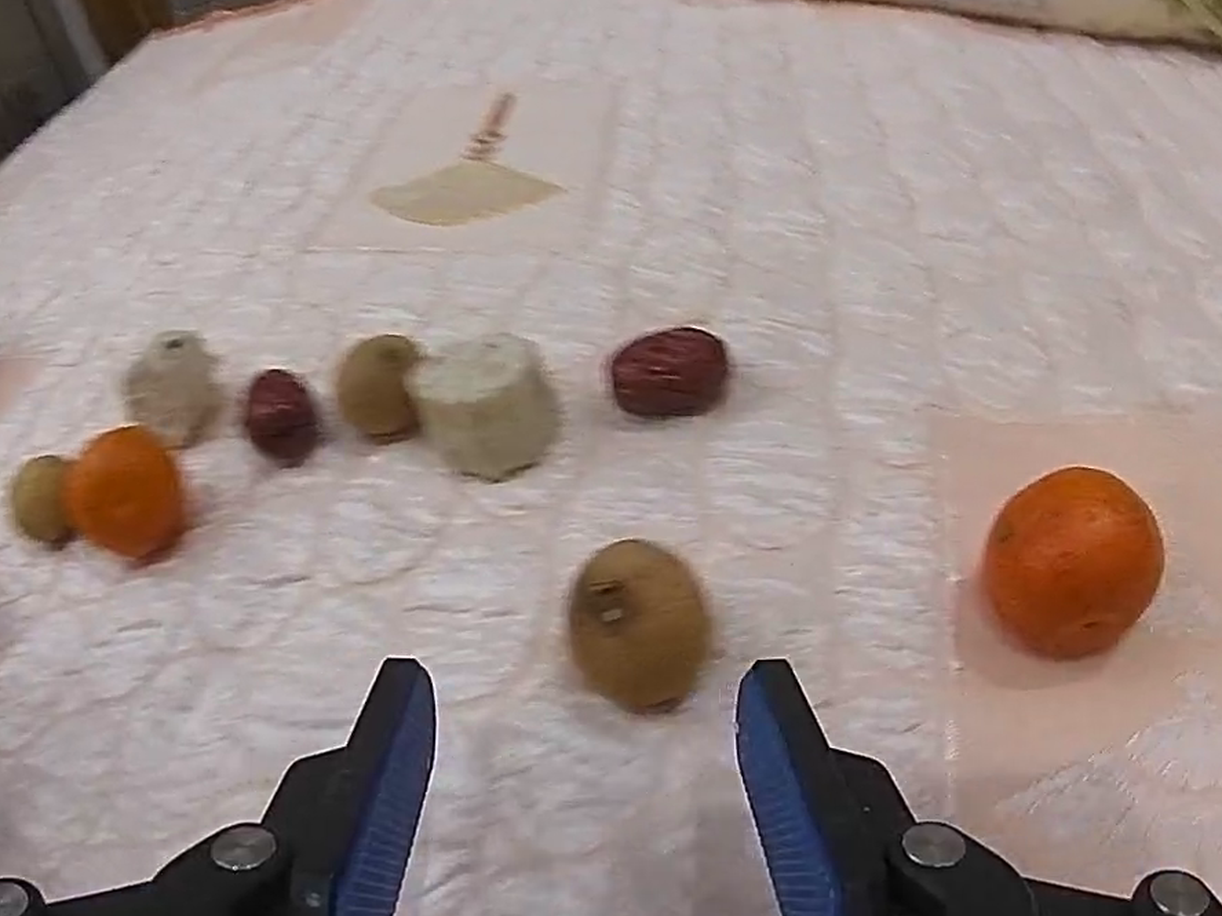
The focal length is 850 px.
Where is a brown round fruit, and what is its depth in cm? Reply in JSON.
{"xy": [637, 620], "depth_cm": 13.9}
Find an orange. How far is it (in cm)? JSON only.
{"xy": [1073, 551], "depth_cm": 12.2}
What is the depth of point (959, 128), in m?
0.266
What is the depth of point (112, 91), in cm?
52.8
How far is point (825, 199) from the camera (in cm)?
24.9
